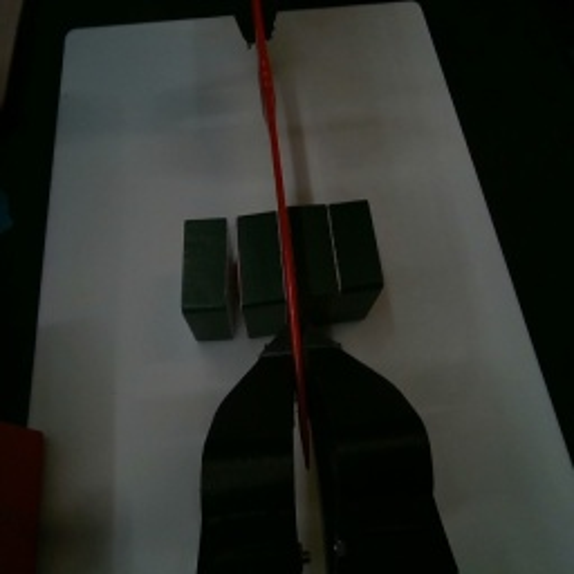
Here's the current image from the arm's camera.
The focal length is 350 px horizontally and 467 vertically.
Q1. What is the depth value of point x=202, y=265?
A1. Approximately 15.4 centimeters.

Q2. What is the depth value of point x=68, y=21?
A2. Approximately 25.4 centimeters.

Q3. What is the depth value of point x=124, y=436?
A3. Approximately 16.4 centimeters.

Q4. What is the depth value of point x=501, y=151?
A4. Approximately 21.8 centimeters.

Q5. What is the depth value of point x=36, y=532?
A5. Approximately 14.9 centimeters.

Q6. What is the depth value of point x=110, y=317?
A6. Approximately 18.2 centimeters.

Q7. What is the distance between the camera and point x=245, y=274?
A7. Approximately 14.7 centimeters.

